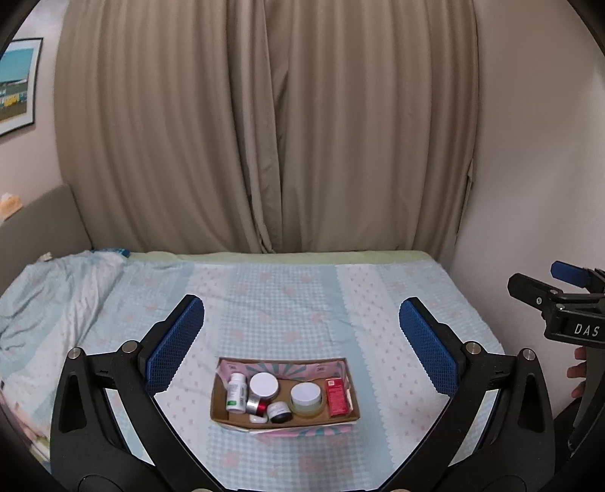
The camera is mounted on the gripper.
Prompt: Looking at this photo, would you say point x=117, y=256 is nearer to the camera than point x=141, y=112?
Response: No

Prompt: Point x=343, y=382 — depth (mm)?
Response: Close to 510 millimetres.

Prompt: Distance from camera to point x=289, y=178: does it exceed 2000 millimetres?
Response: No

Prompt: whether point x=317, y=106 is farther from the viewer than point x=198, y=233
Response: No

